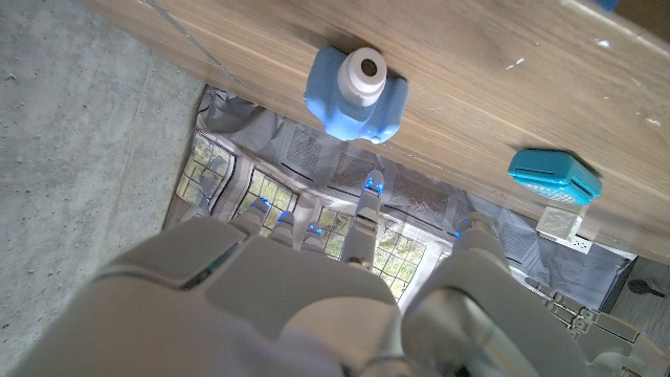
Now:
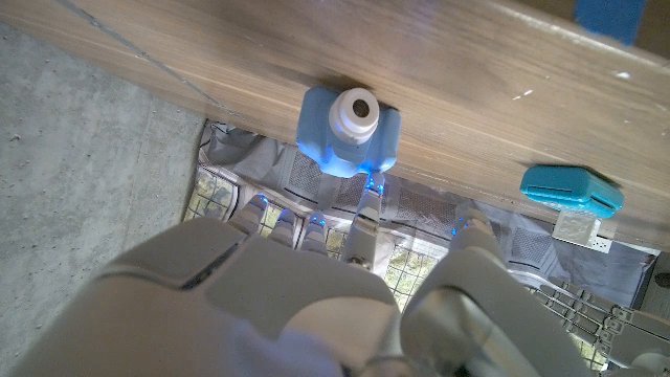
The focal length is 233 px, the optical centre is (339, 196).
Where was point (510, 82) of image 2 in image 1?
[504, 48]
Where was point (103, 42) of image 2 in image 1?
out of view
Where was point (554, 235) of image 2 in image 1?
[538, 229]
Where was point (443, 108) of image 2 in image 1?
[441, 77]
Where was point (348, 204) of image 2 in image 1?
[343, 185]
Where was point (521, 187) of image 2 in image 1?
[509, 170]
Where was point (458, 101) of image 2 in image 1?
[455, 69]
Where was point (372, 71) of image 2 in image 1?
[378, 31]
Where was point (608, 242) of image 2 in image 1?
[589, 243]
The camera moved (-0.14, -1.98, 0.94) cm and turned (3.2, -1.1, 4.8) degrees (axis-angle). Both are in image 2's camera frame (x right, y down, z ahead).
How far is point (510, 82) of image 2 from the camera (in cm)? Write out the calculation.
In image 1: (504, 48)
Lens distortion: small, but non-square pixels can throw off triangulation
Depth ~ 11.3 cm
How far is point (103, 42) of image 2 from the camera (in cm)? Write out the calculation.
In image 1: out of view, so can't triangulate
Depth ~ 25.7 cm
